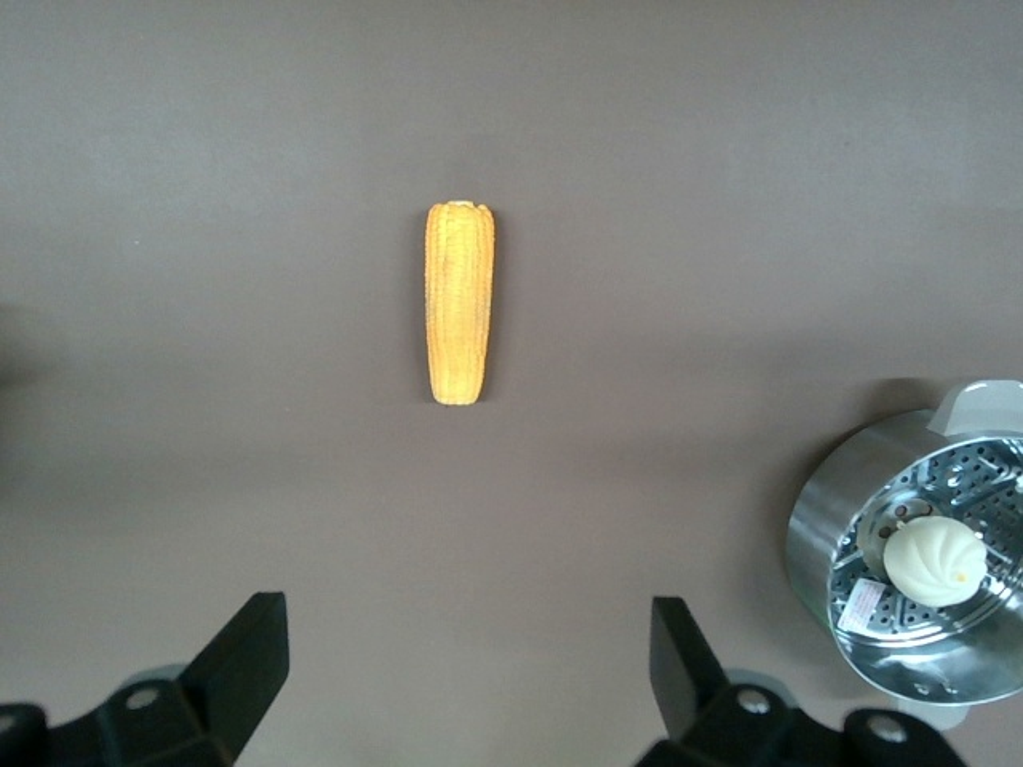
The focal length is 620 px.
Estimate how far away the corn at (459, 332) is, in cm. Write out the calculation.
Real size ≈ 15.3 cm
Endpoints: (459, 202), (459, 405)
Size in pixels = 405 − 202 = 203 px
Depth = focal length × real size ÷ size in pixels = 620 × 15.3 ÷ 203 = 46.7 cm
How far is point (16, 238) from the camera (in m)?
0.479
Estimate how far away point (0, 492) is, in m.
0.530
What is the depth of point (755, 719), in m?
0.099
